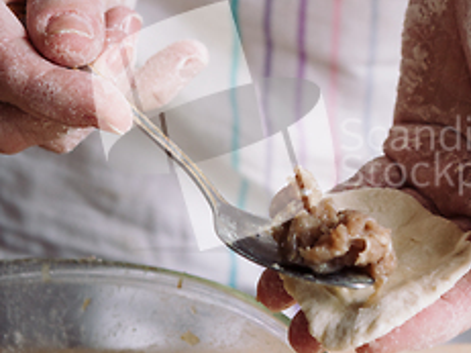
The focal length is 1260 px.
In camera coordinates, the meat filling at pixel [335, 241] has a depth of 16.4 in.
The estimated depth of the surface at [355, 64] from the camera is 24.3 in.
From where the picture was taken, the uncooked dumpling dough is about 16.9 in away.
The metal spoon sits 17.2 in from the camera.
The z-distance from the camera to the surface at [298, 37] is 24.2 in.
